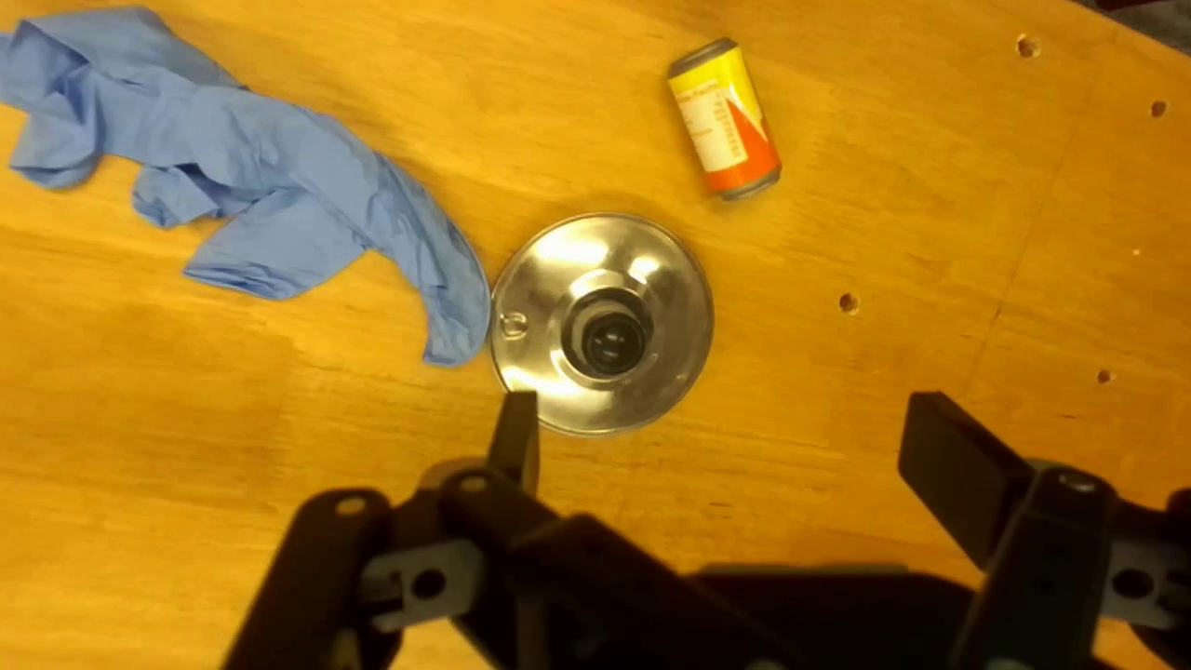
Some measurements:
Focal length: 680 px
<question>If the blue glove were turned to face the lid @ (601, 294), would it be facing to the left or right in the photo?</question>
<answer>right</answer>
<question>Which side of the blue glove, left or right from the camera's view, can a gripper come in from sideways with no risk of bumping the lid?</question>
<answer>left</answer>
